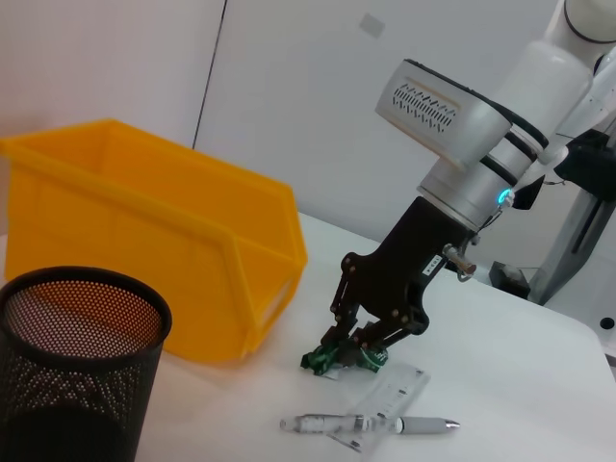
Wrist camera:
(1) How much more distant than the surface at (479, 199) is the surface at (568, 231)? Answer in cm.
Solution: 157.0cm
